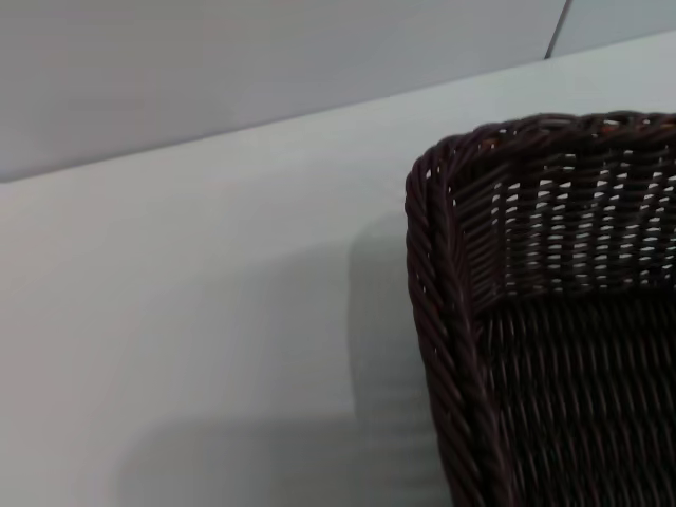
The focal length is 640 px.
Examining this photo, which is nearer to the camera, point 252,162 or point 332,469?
point 332,469

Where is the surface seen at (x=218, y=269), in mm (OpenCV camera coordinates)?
(-72, 9, 408)

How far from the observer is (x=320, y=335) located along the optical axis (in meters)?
0.39

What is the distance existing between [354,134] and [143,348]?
0.21 m

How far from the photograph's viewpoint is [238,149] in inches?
18.18

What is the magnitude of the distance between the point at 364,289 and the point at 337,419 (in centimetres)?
8.5

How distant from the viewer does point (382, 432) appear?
35.4 centimetres

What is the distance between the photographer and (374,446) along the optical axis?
1.147 feet

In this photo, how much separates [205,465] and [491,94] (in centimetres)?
33.1

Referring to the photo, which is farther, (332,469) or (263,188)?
(263,188)

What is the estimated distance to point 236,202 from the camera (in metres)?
0.44

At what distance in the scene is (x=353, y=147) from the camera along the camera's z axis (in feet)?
1.52

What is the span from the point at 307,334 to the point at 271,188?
0.11 m

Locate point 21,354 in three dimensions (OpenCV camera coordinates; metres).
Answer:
(-0.178, 0.057, 0.374)

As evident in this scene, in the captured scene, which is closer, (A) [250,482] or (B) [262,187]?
(A) [250,482]

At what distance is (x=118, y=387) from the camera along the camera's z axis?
1.194ft

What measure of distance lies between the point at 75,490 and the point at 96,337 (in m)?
0.09

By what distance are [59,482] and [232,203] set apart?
0.20m

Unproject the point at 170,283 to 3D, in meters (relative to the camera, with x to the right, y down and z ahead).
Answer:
(-0.100, 0.017, 0.402)

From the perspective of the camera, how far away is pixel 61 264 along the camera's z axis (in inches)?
16.08

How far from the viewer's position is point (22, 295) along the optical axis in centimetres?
39.6
